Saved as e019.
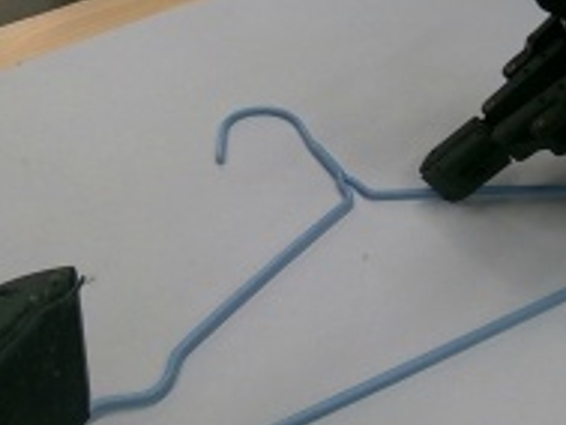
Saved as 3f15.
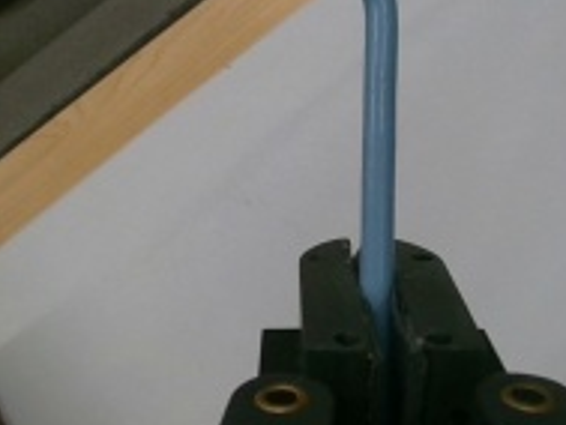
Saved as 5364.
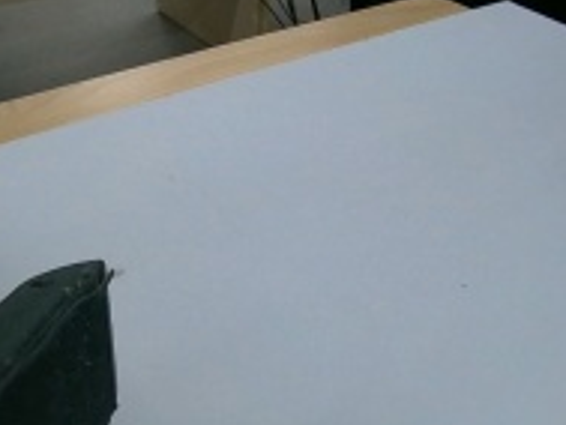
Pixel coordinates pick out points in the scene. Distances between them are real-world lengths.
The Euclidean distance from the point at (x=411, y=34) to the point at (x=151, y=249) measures fourteen inches.
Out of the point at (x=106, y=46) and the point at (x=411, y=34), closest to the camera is the point at (x=411, y=34).
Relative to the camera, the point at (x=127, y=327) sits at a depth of twelve inches.
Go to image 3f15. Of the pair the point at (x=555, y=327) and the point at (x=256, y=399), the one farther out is the point at (x=555, y=327).
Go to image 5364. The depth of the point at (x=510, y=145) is eighteen inches.
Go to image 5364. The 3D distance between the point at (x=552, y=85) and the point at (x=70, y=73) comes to sixty inches.
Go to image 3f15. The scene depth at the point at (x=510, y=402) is three inches.
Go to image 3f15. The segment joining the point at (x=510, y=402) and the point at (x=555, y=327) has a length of nine inches.
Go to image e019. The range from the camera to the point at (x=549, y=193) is fourteen inches.
